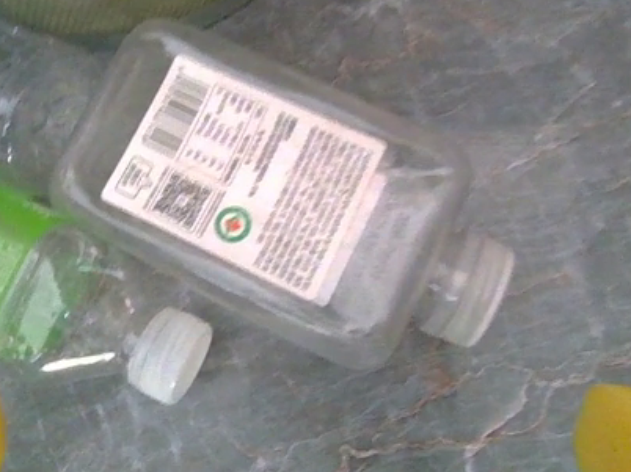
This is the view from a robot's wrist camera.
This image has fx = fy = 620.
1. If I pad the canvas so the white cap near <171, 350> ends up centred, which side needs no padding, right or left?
right
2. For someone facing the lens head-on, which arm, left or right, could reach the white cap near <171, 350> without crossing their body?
right
